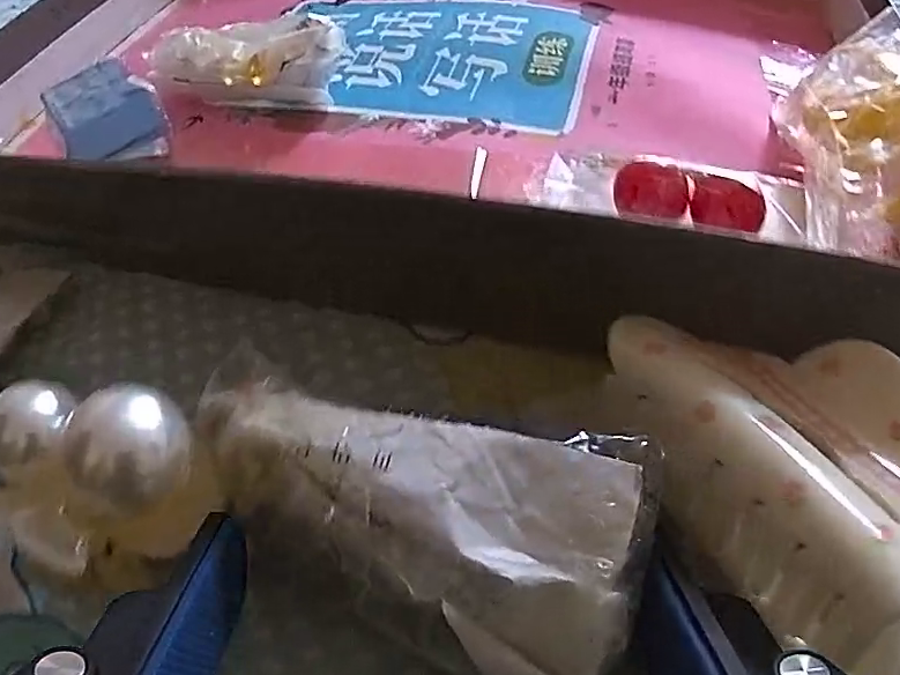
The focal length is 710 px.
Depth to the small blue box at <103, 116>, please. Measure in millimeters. Somewhere near 177 mm.
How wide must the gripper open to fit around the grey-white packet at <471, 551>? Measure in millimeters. Close to 34 mm.
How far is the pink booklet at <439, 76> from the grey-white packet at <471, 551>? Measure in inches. Around 6.5 in.
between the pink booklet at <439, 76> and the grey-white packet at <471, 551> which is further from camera Looks like the pink booklet.
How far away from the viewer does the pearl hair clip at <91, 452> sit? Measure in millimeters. 104 mm, roughly.
